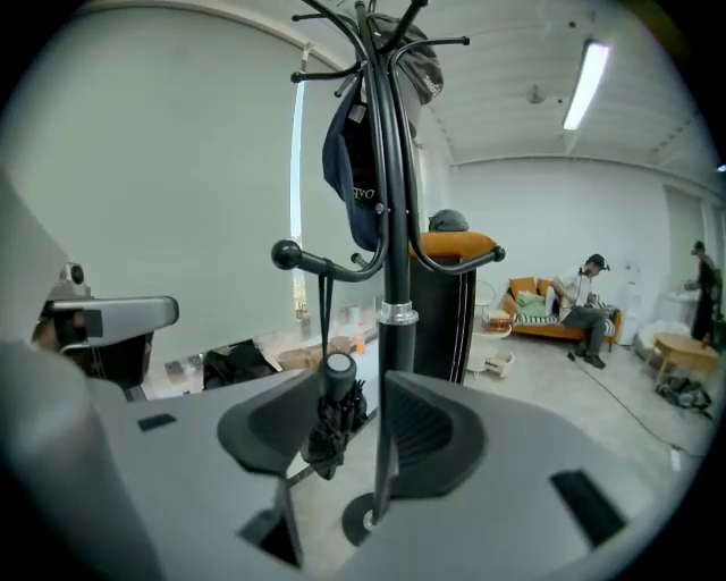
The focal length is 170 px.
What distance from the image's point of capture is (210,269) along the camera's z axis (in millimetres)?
495

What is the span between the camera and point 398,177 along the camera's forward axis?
171 mm

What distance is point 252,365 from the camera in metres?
0.55

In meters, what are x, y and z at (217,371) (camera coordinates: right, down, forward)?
(-0.541, 0.315, 0.510)

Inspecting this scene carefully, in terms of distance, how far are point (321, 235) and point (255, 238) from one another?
0.32 meters

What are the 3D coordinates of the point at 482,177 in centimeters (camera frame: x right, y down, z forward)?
(188.9, -170.1, 197.8)

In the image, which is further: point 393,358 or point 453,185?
point 453,185

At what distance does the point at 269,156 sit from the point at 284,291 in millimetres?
594

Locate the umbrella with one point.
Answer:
(331, 422)

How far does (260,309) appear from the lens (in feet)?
2.11

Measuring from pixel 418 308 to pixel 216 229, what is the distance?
0.90 meters

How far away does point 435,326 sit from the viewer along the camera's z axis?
75.1 centimetres

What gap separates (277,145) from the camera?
0.58 m

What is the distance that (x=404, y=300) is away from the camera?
0.20 m

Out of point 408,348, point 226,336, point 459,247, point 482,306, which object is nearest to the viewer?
point 408,348

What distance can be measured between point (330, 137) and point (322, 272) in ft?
0.64

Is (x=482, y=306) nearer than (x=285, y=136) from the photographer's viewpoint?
No

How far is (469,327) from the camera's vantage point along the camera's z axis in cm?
89.1
